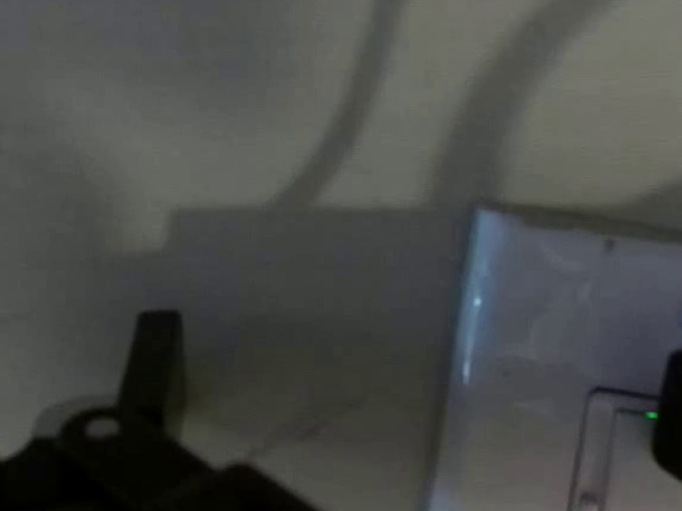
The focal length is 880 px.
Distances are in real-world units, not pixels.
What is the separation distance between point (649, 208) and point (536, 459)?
0.164 feet

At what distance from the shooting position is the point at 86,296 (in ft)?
0.525

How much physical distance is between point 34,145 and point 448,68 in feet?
0.257

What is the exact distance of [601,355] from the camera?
15.8cm

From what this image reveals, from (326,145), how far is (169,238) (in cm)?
3.4

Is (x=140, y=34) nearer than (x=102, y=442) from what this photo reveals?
No

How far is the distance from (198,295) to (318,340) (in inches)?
0.93

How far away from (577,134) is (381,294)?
0.046 meters

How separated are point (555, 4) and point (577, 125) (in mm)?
23

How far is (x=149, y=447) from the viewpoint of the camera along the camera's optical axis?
0.357ft

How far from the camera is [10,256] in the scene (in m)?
0.160

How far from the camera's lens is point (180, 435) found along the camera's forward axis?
16.1cm

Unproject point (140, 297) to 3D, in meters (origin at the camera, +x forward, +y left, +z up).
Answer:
(0.161, 0.037, -0.008)

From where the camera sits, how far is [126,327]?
0.160 meters

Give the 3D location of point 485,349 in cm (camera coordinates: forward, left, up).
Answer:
(15.8, -2.5, -1.7)

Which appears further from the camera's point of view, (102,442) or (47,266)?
(47,266)

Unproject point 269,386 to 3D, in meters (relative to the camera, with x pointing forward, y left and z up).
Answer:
(0.162, 0.013, -0.024)

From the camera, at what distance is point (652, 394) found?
0.158 metres

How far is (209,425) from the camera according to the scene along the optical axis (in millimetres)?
161

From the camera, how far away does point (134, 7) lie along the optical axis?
161 millimetres
